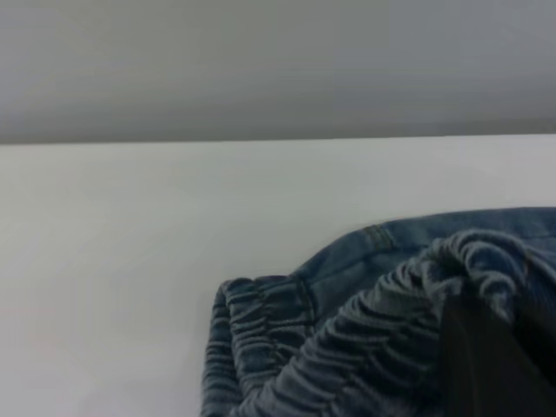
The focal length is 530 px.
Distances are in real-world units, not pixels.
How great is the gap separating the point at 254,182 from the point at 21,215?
0.18 metres

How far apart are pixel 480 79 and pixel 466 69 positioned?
2.0cm

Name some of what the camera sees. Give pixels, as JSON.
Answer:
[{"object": "gathered elastic waistband", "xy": [347, 338]}]

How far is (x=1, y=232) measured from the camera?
40.3cm

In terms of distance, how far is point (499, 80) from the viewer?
0.50m

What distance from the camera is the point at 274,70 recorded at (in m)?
0.48

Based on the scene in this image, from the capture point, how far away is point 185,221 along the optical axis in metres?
0.42

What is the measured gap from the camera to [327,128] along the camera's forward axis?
53.7 cm

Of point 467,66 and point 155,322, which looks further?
point 467,66

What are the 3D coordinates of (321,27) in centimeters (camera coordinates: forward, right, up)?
(44.8, 3.1, 15.7)

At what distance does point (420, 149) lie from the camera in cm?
47.4

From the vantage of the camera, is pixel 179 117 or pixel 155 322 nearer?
pixel 155 322

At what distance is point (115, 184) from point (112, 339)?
0.469 feet

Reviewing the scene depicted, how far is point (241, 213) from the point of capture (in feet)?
1.39

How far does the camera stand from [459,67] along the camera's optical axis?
0.49 metres

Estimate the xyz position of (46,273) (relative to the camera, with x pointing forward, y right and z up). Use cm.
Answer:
(38.0, -16.8, -4.2)

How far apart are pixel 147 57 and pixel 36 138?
0.15 metres
